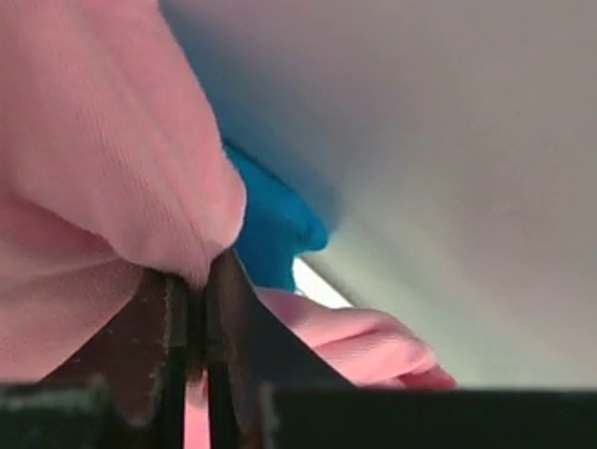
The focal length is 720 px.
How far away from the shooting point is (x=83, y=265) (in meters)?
0.157

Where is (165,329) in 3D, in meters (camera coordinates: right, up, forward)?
(-0.018, -0.014, 0.098)

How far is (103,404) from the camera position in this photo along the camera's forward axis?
0.036 meters

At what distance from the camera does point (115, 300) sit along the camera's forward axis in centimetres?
15.9

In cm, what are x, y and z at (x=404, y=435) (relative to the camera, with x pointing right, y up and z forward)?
(0.5, -1.0, 3.5)

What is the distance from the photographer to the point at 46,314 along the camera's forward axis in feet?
0.542

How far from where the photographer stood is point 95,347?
9.0 cm

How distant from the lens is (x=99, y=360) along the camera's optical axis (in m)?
0.086

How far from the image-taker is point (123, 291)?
0.520 ft

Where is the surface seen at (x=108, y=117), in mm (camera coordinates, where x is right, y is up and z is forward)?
(-34, 19, 126)

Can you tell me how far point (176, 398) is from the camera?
7.7 centimetres

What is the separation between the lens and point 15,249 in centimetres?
15.9
